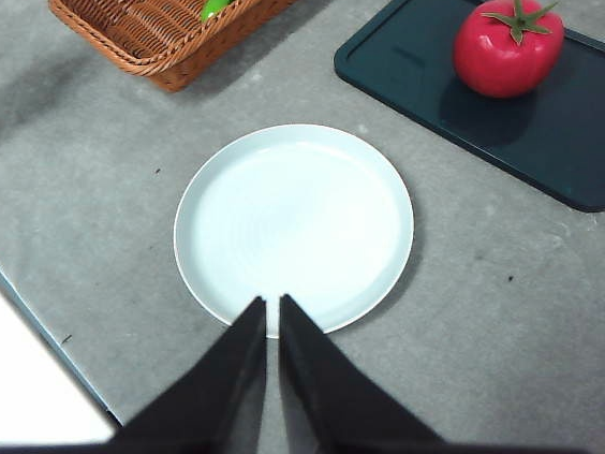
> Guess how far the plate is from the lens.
38.6 centimetres
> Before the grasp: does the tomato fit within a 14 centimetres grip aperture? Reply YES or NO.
YES
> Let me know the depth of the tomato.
36.9 centimetres
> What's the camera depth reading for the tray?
38.6 centimetres
